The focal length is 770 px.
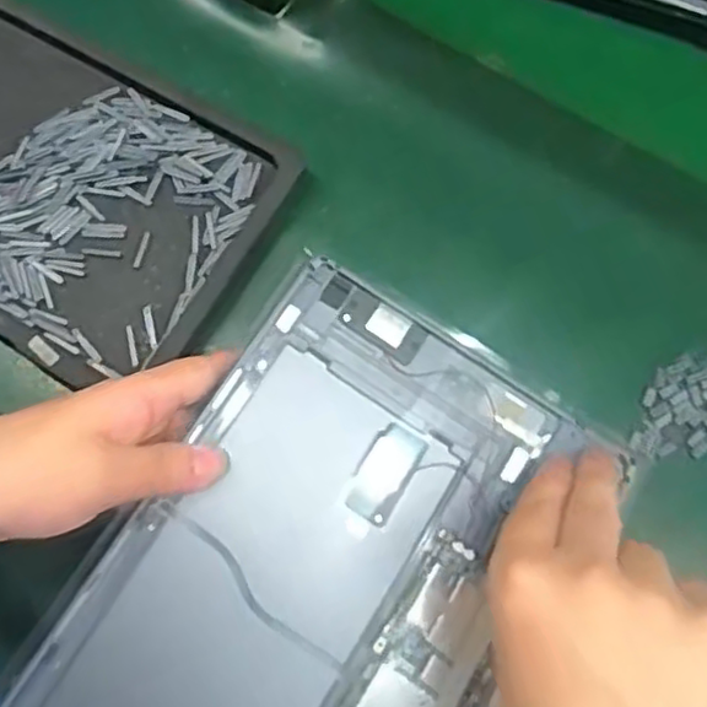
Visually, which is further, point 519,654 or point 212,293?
point 212,293

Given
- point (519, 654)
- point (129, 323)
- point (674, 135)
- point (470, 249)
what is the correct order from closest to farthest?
1. point (519, 654)
2. point (129, 323)
3. point (470, 249)
4. point (674, 135)

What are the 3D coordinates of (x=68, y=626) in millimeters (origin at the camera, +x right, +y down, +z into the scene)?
(-113, 106, 309)

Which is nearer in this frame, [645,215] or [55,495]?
[55,495]

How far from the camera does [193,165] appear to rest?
38.2 centimetres

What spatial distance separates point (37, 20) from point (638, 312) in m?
0.35

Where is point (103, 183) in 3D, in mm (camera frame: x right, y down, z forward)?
(-128, -87, 377)

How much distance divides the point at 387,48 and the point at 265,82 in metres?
0.07

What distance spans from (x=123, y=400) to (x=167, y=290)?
0.285ft

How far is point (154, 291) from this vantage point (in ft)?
1.21

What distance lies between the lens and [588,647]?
0.819ft

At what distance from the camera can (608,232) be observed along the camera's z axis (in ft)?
1.34

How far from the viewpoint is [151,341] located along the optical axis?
36.4 cm

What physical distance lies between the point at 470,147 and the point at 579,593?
0.791 feet

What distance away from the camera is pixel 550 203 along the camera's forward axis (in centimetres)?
40.9

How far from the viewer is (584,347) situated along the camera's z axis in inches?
15.41

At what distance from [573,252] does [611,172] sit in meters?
0.05

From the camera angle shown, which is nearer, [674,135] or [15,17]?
[15,17]

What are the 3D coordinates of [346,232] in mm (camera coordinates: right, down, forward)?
(-4, -65, 402)

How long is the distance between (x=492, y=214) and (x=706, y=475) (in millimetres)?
156

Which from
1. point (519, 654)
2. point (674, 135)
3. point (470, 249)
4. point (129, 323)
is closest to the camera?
point (519, 654)

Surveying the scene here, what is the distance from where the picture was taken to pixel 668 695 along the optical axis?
0.794ft

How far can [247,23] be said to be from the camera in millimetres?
408
